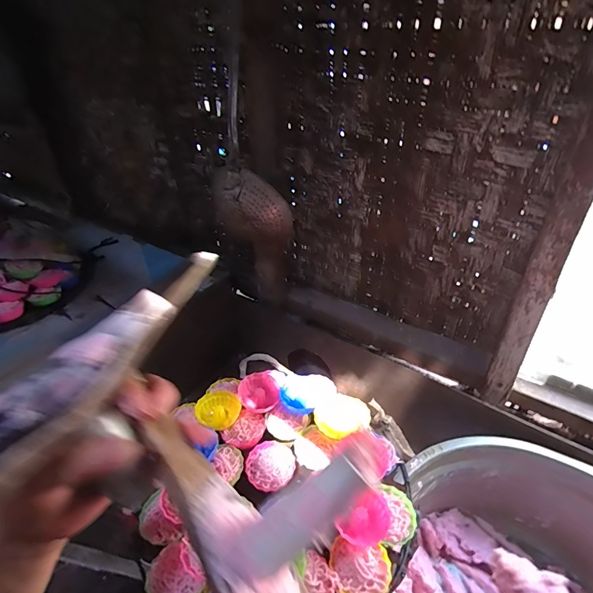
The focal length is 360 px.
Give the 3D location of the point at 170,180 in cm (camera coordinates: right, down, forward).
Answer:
(-37.9, -35.1, 108.8)

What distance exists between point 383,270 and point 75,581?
0.77 m

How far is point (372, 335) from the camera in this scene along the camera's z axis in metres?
0.79

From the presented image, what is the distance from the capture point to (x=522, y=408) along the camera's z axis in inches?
29.24

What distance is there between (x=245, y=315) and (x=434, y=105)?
720mm

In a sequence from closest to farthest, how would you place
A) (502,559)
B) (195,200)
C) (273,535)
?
(273,535) < (502,559) < (195,200)

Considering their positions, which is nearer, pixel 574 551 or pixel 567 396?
pixel 574 551

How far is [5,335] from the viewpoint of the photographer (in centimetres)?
65.5

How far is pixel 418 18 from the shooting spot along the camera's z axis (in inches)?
22.30

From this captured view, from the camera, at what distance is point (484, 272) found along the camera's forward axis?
0.68m

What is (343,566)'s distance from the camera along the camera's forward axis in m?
0.36

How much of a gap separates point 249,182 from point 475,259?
44.2cm

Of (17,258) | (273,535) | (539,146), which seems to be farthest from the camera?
(17,258)

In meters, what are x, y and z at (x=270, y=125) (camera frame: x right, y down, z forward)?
(-0.045, -0.305, 0.642)

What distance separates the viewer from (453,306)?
75.4 cm

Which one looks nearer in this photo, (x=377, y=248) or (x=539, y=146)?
(x=539, y=146)

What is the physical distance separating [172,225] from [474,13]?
99.4 centimetres

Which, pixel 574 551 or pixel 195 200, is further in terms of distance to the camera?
pixel 195 200

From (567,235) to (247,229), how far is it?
0.53m

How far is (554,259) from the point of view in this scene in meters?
0.51

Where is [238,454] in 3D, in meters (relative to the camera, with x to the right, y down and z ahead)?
(-0.075, 0.205, 0.467)

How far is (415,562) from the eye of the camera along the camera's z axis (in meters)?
0.51

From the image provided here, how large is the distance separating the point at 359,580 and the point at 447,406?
1.198 ft
